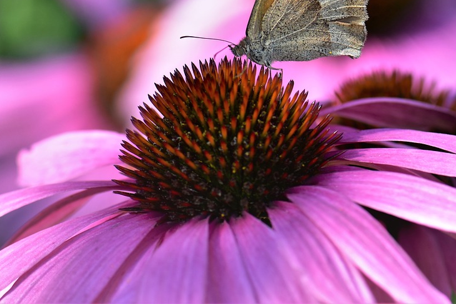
To grasp the dark brown disc florets near (222, 143), what opening width is needed (inches)? Return JSON.
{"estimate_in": 1.4}
Is it the dark brown disc florets near (222, 143) or the pink petal near (442, 211) that's closer to the camera? Return JSON.
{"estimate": "pink petal"}
